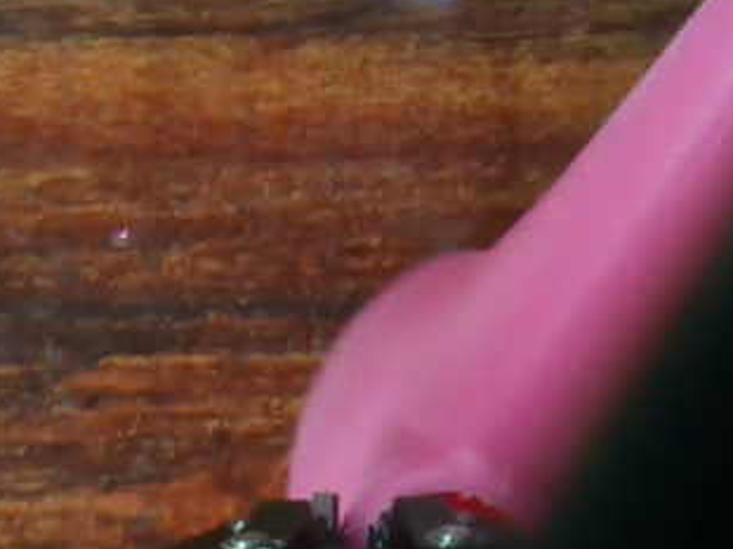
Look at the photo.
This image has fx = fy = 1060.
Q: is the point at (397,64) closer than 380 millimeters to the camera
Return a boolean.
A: False
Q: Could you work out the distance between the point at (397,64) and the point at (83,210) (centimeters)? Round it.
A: Approximately 16 centimeters
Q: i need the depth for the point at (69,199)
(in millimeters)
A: Approximately 477 millimeters
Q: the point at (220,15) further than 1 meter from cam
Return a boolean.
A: False
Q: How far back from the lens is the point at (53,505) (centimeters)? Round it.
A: Approximately 48 centimeters
